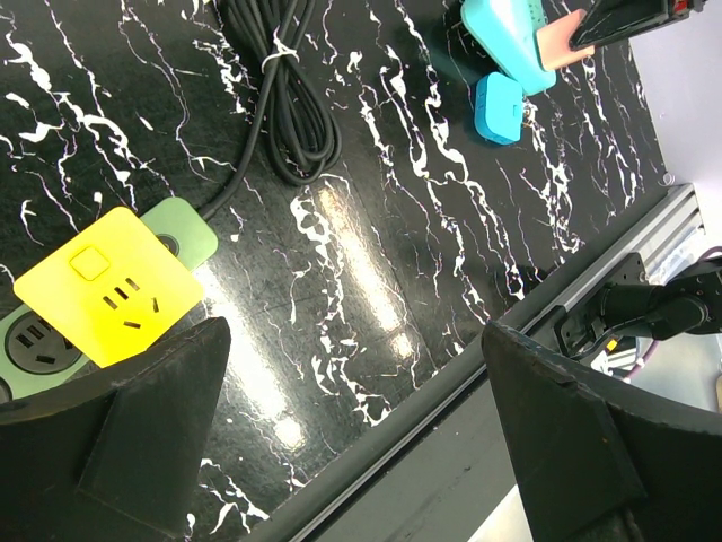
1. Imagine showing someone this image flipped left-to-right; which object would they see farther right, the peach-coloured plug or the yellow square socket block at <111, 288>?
the yellow square socket block
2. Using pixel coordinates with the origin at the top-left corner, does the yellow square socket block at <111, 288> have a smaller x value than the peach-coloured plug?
yes
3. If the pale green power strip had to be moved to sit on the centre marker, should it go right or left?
right
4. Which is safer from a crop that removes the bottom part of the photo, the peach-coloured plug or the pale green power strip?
the peach-coloured plug
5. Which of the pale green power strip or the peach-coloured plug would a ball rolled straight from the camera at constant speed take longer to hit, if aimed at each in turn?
the peach-coloured plug
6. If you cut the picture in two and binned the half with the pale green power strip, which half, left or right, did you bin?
left
